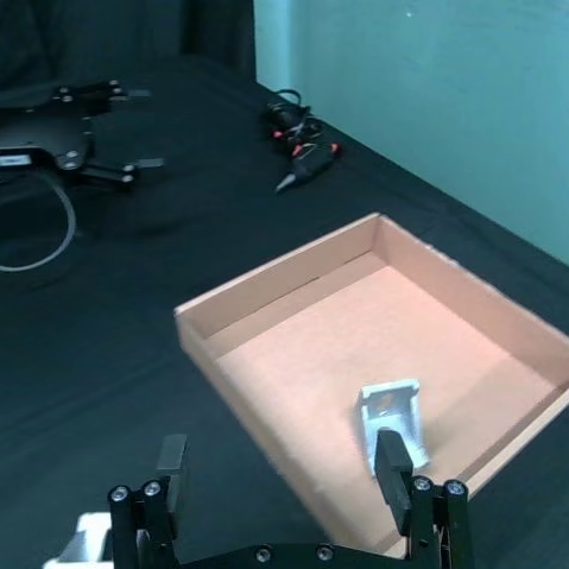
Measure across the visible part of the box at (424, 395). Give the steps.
Actual span ≈ 20.5 cm
Endpoints: (308, 244), (489, 479)
Span in the image = √((489 − 308)² + (479 − 244)²) = 297 px
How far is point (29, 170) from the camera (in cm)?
35.9
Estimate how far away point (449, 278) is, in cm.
36.8
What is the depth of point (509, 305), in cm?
33.4
